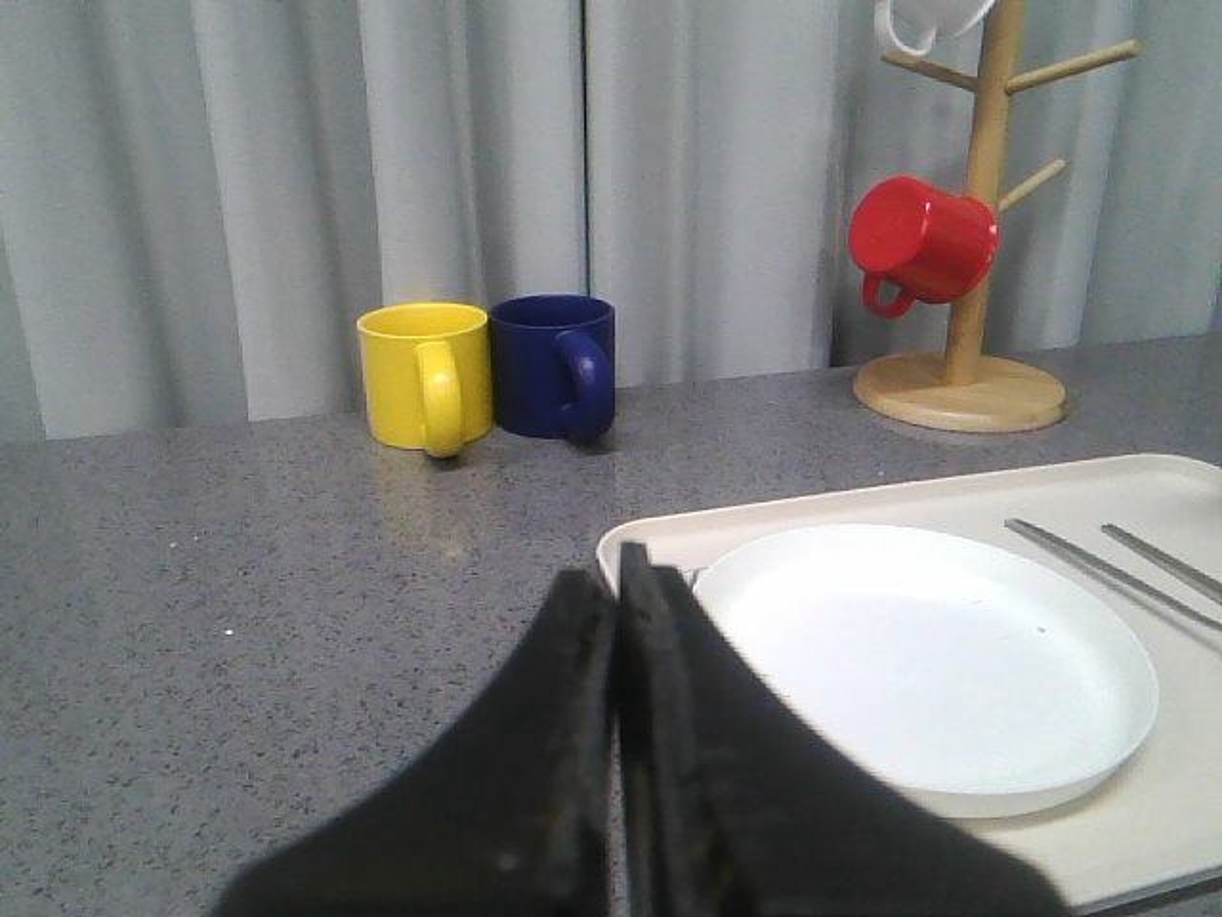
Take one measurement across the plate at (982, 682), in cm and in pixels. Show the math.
Physical size ≈ 18.2 cm
Edge pixels: (756, 539), (1115, 769)
Size in the image = √((1115 - 756)² + (769 - 539)²) = 426 px
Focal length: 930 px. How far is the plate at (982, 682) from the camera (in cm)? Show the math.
Distance = focal length · physical size / size in the image = 930 · 18.2 / 426 = 39.7 cm
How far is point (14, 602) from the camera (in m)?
0.465
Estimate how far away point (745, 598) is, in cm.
44.5
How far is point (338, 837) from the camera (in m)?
0.062
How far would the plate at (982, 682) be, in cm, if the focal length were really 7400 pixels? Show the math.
Distance = focal length · physical size / size in the image = 7400 · 18.2 / 426 = 316.2 cm
